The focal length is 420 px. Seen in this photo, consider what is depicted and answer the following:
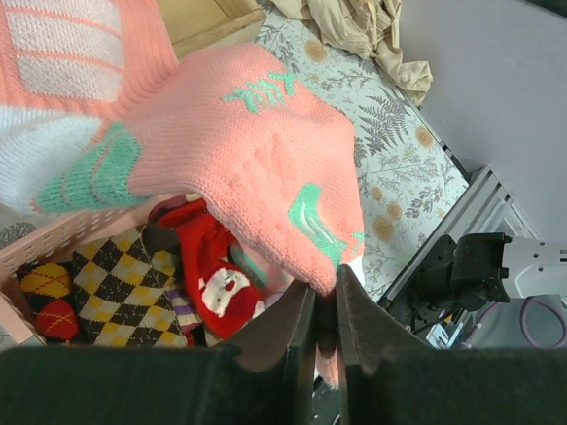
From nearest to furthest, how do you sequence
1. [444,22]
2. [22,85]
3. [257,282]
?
1. [22,85]
2. [257,282]
3. [444,22]

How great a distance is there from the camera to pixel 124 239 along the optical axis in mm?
371

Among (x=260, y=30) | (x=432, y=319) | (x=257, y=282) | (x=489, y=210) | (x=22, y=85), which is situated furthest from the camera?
(x=489, y=210)

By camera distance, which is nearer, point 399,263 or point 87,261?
point 87,261

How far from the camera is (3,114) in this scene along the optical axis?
147 mm

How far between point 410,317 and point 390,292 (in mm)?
45

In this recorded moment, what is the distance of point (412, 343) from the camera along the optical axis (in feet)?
0.25

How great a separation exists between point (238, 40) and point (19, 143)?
0.48 meters

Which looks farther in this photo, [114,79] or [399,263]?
[399,263]

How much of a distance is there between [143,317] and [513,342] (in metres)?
0.59

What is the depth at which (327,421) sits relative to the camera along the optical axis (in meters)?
0.48

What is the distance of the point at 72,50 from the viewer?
0.15 meters

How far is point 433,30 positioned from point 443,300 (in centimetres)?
47.2

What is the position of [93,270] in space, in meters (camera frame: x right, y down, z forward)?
(-0.161, 0.050, 0.380)

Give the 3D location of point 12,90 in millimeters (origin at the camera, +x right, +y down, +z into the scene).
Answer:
(-89, -40, 149)

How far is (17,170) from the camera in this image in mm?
146

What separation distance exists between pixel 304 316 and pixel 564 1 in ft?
0.44

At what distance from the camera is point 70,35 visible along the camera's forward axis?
0.504ft

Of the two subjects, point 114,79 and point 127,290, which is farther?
point 127,290

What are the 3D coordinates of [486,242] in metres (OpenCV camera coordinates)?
(0.253, 0.037, 0.492)

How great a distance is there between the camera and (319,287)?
119 millimetres

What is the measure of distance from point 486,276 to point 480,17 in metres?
0.44

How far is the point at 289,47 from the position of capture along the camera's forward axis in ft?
2.13
